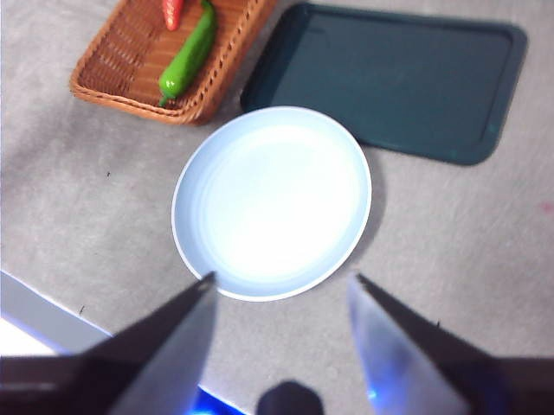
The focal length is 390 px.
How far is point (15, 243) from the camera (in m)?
0.467
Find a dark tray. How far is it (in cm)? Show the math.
Position in the image: (391, 79)
Edges: (264, 47), (512, 100)
Size in pixels = sqrt((512 - 264)^2 + (100 - 47)^2) = 254 px
Physical size ≈ 27.1 cm
Distance = focal length * physical size / size in pixels = 390 * 27.1 / 254 = 41.6 cm
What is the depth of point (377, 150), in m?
0.384
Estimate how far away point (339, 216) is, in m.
0.370
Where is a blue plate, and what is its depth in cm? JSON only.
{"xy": [273, 203], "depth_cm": 39.4}
